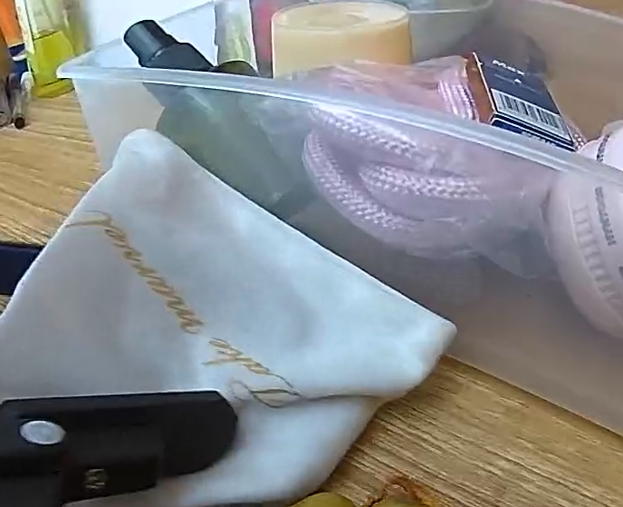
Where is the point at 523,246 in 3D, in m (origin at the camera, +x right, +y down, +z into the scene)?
(0.046, -0.003, 0.116)

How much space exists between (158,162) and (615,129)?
0.397ft

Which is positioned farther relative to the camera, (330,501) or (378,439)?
(378,439)

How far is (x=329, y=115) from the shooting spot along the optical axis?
127 mm

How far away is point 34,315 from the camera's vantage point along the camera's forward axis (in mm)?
114

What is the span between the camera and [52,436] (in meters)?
0.081

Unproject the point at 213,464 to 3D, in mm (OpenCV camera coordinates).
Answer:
(-22, 46, 116)

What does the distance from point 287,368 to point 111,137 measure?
11.3 centimetres

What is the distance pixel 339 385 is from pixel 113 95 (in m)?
0.118

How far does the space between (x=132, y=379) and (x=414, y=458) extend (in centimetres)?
7.2

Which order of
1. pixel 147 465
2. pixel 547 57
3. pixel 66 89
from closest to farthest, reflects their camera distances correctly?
pixel 147 465 → pixel 547 57 → pixel 66 89

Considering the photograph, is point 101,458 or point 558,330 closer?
point 101,458

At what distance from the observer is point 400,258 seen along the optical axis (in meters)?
0.145

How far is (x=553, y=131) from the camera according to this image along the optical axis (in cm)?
15.0

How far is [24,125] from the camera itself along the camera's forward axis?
347 millimetres

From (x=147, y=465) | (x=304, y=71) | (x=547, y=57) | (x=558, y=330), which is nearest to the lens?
(x=147, y=465)

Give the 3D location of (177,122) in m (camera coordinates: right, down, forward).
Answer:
(-0.040, -0.040, 0.162)

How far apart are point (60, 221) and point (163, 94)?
0.367 ft

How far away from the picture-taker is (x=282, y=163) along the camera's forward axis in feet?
0.486

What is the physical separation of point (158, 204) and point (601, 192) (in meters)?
0.100

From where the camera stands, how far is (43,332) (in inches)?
4.50

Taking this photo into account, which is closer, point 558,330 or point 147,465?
point 147,465

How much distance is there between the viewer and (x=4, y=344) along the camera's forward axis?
10.9cm
